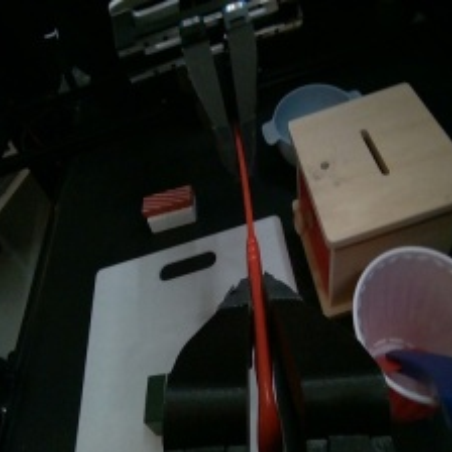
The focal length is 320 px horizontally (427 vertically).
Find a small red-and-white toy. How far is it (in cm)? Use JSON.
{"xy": [168, 202], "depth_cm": 46.6}
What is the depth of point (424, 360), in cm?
24.5
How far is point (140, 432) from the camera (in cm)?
33.4
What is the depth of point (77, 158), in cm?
61.5
